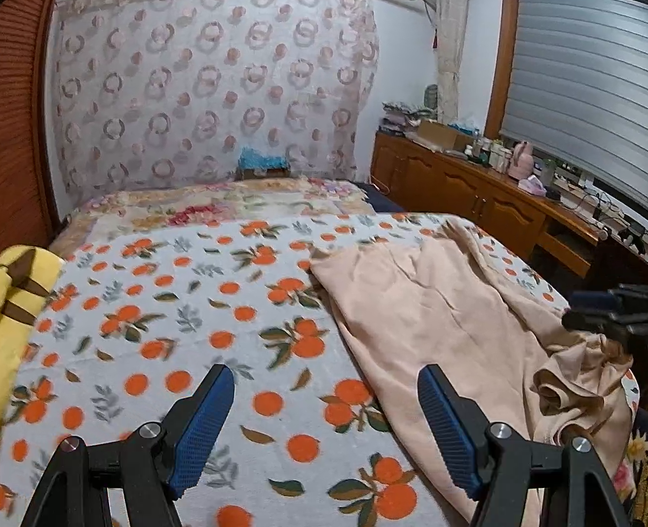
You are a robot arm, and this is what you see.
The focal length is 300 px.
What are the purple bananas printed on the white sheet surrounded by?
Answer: They're orange fruits, not purple bananas, surrounded by leaves.
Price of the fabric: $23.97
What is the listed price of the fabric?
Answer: $23.97
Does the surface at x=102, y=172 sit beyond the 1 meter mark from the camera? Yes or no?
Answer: yes
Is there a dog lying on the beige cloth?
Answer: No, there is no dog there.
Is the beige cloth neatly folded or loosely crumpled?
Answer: The beige cloth is loosely crumpled and spread out.
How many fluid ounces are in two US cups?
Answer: Two US cups contain 16 US fluid ounces.
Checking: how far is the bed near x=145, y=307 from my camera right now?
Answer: 0.247 meters
